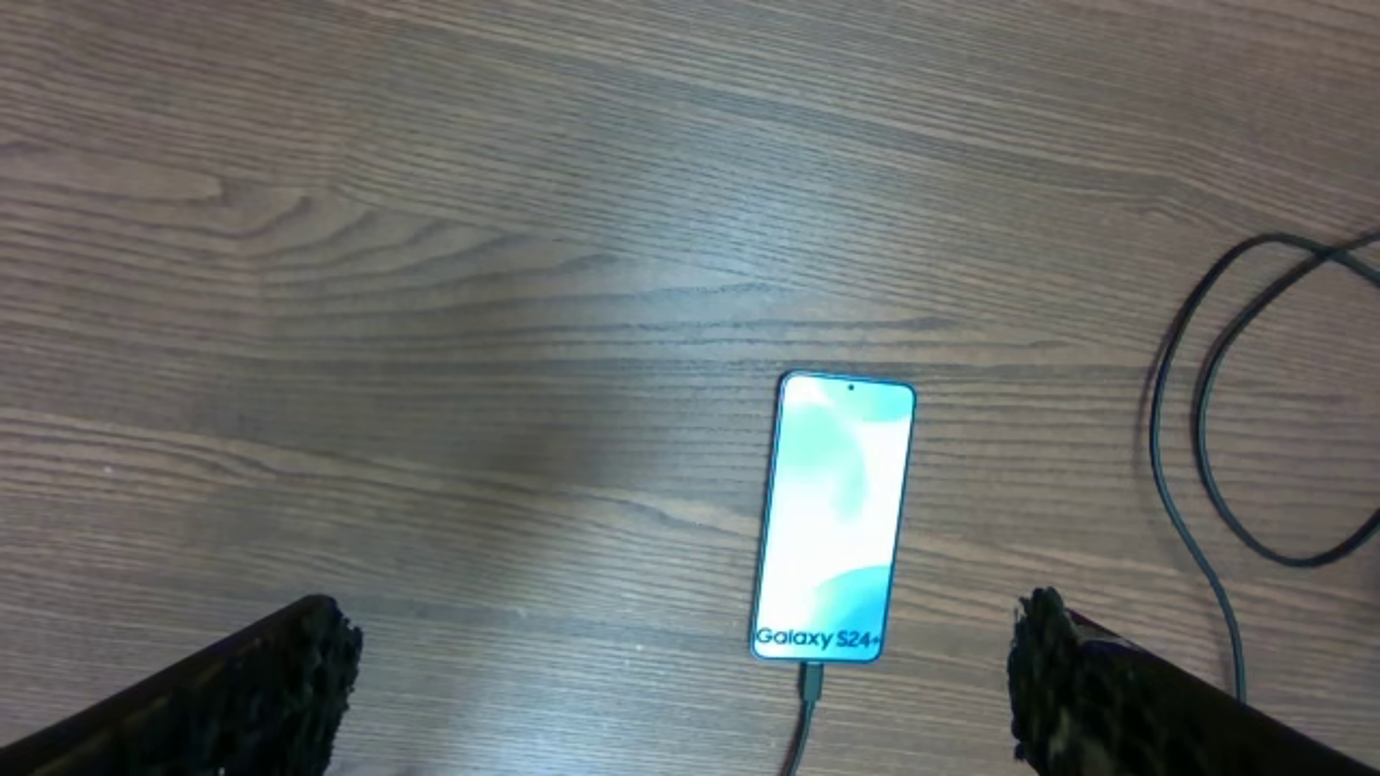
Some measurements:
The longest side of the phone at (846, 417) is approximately 15.7 centimetres.
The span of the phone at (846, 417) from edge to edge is 7.3 centimetres.
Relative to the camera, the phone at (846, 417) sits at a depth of 37.3 centimetres.
